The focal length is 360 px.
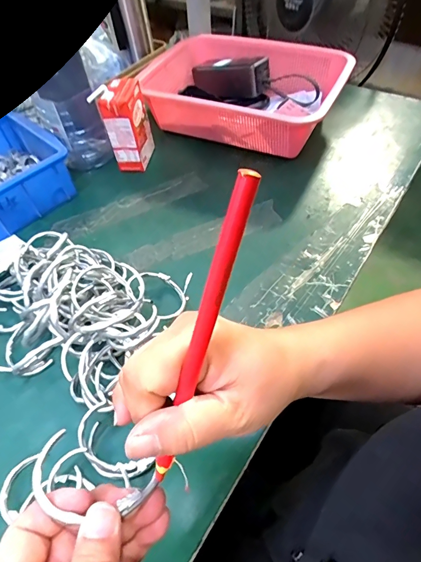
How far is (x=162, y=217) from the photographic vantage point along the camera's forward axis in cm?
48.5

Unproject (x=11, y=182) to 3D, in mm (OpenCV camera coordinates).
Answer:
(-246, -121, 449)

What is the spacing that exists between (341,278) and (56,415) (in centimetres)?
32.3

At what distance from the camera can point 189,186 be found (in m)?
0.515

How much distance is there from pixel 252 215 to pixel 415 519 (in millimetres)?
370

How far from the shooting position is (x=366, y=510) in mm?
179

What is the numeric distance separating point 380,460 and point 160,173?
460mm

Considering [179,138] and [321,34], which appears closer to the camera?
[179,138]

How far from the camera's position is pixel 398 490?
0.589 ft

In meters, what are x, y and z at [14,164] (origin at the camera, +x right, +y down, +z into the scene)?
(-0.295, -0.175, 0.546)

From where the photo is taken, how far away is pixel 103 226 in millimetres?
482

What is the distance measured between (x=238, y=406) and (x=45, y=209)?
0.430m

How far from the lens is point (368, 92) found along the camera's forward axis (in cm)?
61.2

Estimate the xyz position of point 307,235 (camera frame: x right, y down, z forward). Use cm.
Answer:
(12.1, -5.6, 45.1)

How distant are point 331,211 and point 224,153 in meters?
0.192

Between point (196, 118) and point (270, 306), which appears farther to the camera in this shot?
point (196, 118)

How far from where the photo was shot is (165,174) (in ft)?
1.767

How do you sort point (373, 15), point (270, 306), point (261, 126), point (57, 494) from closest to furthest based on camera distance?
1. point (57, 494)
2. point (270, 306)
3. point (261, 126)
4. point (373, 15)

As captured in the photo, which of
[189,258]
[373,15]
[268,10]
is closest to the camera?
[189,258]

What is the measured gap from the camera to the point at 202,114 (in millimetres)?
530

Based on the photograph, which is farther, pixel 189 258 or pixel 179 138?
pixel 179 138

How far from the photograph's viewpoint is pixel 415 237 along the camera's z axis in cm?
140.9

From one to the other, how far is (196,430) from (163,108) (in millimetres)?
512
